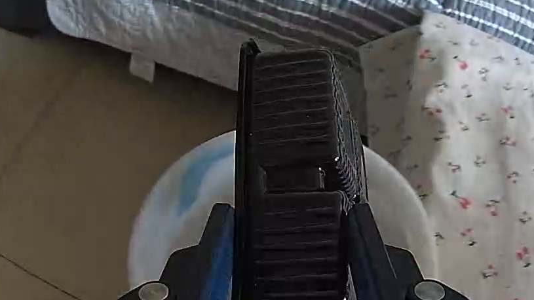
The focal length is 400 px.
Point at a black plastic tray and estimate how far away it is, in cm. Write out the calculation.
Position in the image: (296, 202)
Opposite edges: (235, 203), (350, 207)
Apparent span = sqrt((350 - 235)^2 + (207 - 203)^2) = 115 px
True span ≈ 3.4 cm
Distance = focal length * true span / apparent span = 400 * 3.4 / 115 = 11.8 cm
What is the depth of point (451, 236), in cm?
24.8
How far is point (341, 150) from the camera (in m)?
0.122
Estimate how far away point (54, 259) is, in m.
0.439
